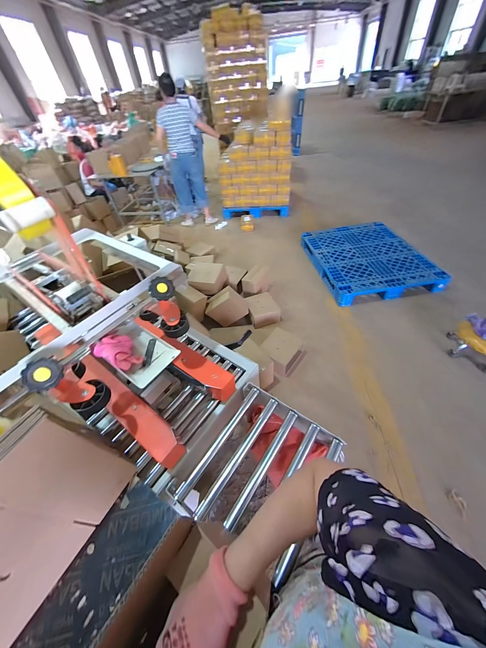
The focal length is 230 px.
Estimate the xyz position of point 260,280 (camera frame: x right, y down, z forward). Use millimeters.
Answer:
(196, -501, 2664)

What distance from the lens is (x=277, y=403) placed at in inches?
31.80

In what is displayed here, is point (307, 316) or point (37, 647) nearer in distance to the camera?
point (37, 647)

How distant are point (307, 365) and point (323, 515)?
196.1 cm

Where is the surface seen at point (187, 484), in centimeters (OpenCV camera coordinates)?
(-16.2, 46.7, 67.6)

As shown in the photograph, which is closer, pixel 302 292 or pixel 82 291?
pixel 82 291

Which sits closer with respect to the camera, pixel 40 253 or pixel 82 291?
pixel 82 291

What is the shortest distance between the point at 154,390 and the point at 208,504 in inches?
39.45

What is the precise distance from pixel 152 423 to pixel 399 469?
84.38 inches

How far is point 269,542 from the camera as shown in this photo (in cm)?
32.7

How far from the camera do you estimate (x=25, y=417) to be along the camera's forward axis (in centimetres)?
44.6

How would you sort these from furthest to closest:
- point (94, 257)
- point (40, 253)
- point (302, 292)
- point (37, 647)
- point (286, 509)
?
point (302, 292), point (94, 257), point (40, 253), point (37, 647), point (286, 509)

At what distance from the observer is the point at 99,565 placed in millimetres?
540

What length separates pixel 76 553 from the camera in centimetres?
54.7

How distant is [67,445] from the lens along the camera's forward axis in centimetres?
47.9

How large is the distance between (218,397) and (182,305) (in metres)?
1.348

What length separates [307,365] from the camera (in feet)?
7.098

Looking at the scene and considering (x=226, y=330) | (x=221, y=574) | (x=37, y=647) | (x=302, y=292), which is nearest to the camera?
(x=221, y=574)

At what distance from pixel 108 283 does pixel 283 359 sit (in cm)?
143.3

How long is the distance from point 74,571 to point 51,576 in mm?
46

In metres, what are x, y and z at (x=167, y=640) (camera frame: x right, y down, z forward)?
(-0.091, 0.379, 0.278)

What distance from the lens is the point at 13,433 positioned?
17.03 inches

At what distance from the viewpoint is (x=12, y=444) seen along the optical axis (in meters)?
0.421
